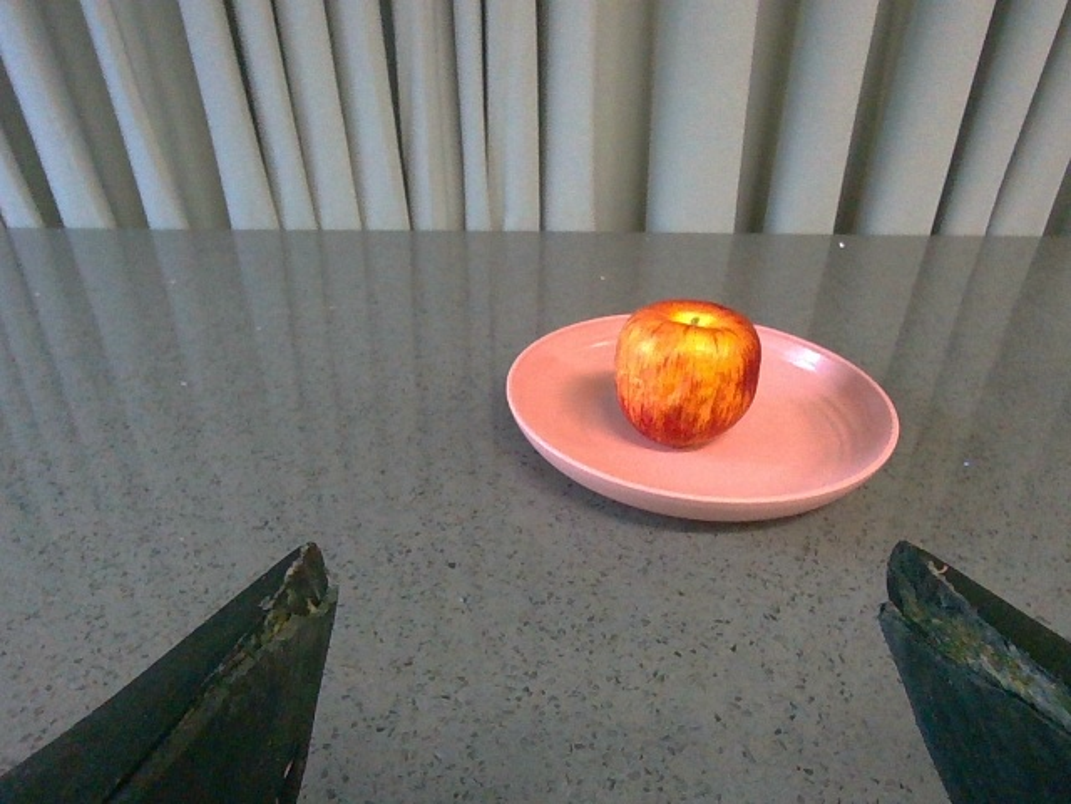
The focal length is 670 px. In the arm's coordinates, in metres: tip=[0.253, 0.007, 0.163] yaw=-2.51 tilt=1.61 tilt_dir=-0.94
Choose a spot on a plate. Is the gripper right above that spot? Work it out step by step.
Plate: pixel (804, 454)
Spot straight below the gripper: below the picture
Gap right in the picture ≈ 0.125 m
Gap up in the picture ≈ 0.200 m
Picture right, in the arm's axes = (cos(yaw), sin(yaw)) = (cos(-2.51), sin(-2.51)) = (-0.807, -0.590)
Picture up, in the arm's axes = (-sin(yaw), cos(yaw)) = (0.590, -0.807)
Move = gap right × picture right + gap up × picture up = 0.125 × (-0.807, -0.590) + 0.200 × (0.590, -0.807) = (0.017, -0.235) m
New position = tip + move = (0.253, 0.007) + (0.017, -0.235) = (0.270, -0.228) m
Distance to move = √(0.017² + (-0.235)²) = 0.236 m
Lined up (within 0.02 m)? 0.236 ≥ 0.02, so no
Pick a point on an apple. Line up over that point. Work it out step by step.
Apple: pixel (686, 374)
Spot straight below the gripper: below the picture
Gap right in the picture ≈ 0.059 m
Gap up in the picture ≈ 0.190 m
Picture right, in the arm's axes = (cos(yaw), sin(yaw)) = (cos(-2.51), sin(-2.51)) = (-0.807, -0.590)
Picture up, in the arm's axes = (-sin(yaw), cos(yaw)) = (0.590, -0.807)
Move = gap right × picture right + gap up × picture up = 0.059 × (-0.807, -0.590) + 0.190 × (0.590, -0.807) = (0.064, -0.188) m
New position = tip + move = (0.253, 0.007) + (0.064, -0.188) = (0.317, -0.181) m
Distance to move = √(0.064² + (-0.188)²) = 0.199 m
Already lined up (within 0.02 m)? 0.199 ≥ 0.02, so no
